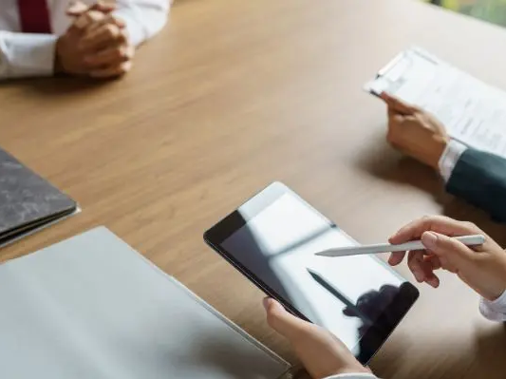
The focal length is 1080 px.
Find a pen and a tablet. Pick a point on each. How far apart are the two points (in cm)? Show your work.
Pen: at (393, 248), depth ~ 101.4 cm
Tablet: at (312, 277), depth ~ 100.7 cm
Offset in the image plane ~ 8.0 cm
Depth offset = 101.4 - 100.7 = 0.7 cm
Distance = sqrt(offset in the image plane**2 + depth offset**2) = sqrt(8.0**2 + 0.7**2) = 8.0 cm
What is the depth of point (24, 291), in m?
0.98
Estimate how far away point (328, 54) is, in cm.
143.2
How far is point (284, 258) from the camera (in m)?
1.01
